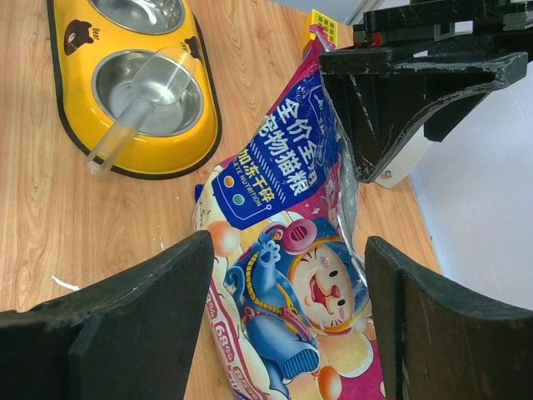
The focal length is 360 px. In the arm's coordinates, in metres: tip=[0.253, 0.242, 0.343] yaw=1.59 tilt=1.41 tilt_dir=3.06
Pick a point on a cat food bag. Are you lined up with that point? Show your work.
Cat food bag: at (289, 308)
Going straight down, the gripper lands at: (147, 338)
Offset right in the image ≈ 0.085 m
Offset up in the image ≈ 0.010 m
Image right, in the arm's axes = (cos(yaw), sin(yaw)) = (cos(1.59), sin(1.59)) = (-0.019, 1.000)
Image up, in the arm's axes = (-sin(yaw), cos(yaw)) = (-1.000, -0.019)
Move = offset right · image right + offset up · image up = 0.085 · (-0.019, 1.000) + 0.010 · (-1.000, -0.019) = (-0.012, 0.085) m
Goal = tip + move = (0.253, 0.242) + (-0.012, 0.085) = (0.241, 0.327) m
Distance to move = √((-0.012)² + 0.085²) = 0.086 m
Lined up (within 0.02 m)? 0.086 ≥ 0.02, so no
